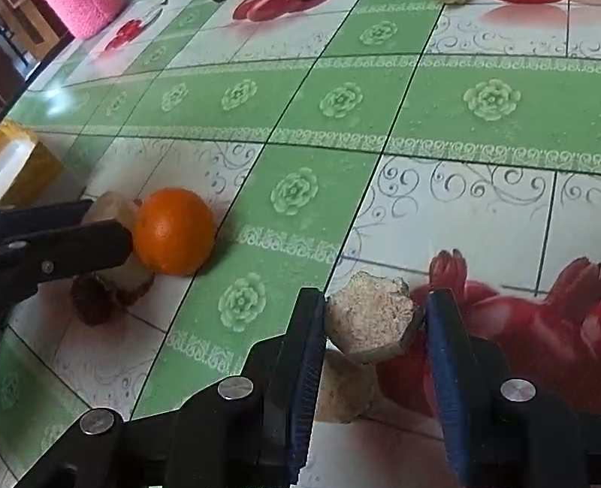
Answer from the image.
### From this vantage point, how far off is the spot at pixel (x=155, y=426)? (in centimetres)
Depth: 8.0 cm.

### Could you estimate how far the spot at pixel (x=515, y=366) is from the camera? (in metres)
Approximately 0.115 m.

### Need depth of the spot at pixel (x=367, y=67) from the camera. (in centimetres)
It's about 20.7 cm away.

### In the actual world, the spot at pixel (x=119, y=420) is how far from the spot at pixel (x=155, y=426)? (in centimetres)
0.7 cm or so.

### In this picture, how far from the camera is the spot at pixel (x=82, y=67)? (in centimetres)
Approximately 41.1 cm.

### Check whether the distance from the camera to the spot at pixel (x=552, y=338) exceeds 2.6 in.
Yes.

